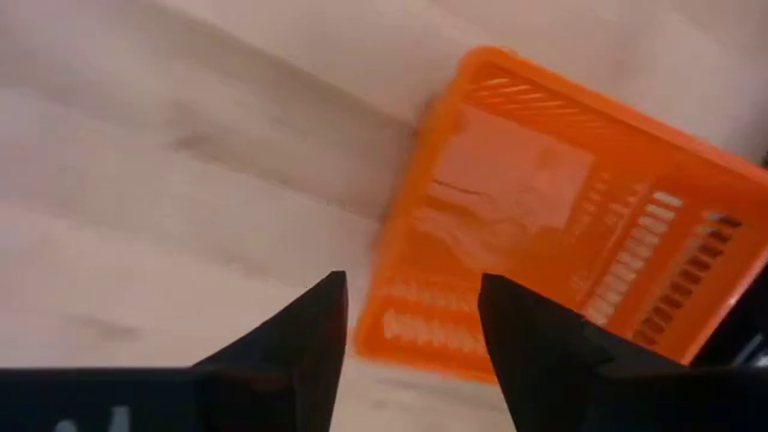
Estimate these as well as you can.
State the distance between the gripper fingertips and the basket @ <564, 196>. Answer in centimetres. 12.6
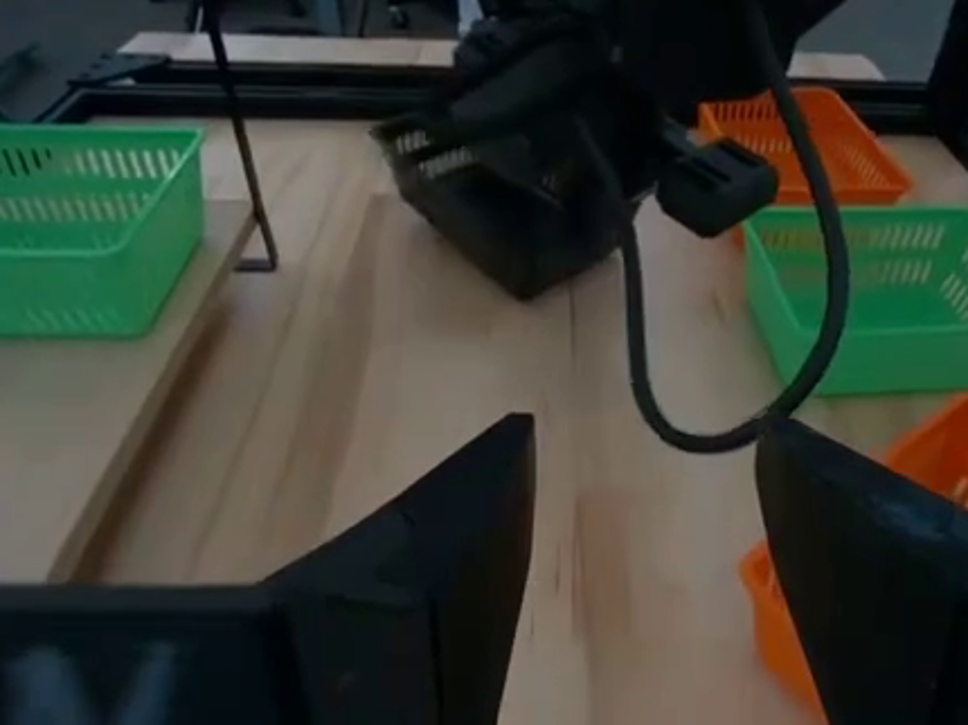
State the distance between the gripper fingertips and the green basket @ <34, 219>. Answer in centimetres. 43.0
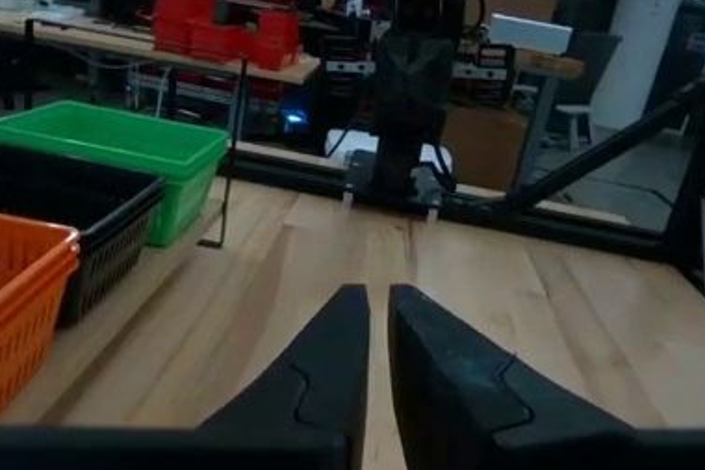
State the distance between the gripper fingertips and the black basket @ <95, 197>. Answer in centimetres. 35.3
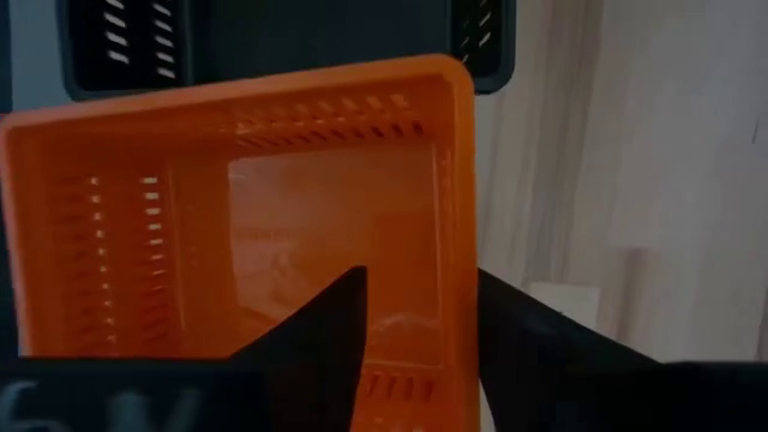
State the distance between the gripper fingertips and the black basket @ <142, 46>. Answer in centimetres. 15.3
